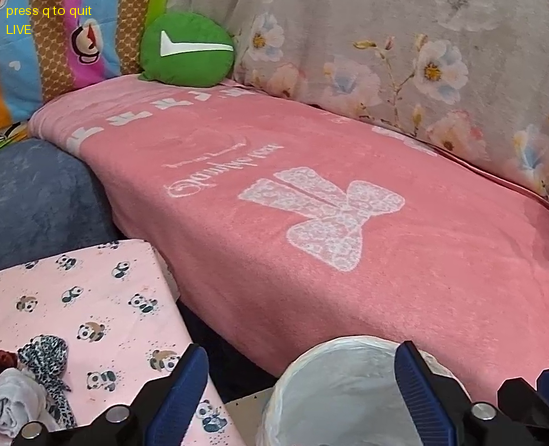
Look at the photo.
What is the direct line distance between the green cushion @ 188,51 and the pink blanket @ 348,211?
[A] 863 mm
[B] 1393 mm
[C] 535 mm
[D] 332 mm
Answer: A
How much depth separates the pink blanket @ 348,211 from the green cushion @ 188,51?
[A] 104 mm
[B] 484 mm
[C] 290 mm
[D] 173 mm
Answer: B
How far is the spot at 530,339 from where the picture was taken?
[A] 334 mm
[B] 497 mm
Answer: A
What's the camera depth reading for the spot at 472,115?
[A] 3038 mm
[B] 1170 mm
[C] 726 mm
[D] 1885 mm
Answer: C
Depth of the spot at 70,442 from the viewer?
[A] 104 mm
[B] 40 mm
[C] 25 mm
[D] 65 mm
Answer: D
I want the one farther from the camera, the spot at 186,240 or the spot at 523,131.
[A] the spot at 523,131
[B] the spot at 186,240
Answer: A
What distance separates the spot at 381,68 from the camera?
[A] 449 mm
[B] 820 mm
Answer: B
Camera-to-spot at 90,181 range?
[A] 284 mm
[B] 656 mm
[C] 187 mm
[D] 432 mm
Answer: B
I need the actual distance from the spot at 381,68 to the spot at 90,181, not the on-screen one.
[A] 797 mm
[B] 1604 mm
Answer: A
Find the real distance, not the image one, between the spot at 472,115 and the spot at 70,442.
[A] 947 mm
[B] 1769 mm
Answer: A
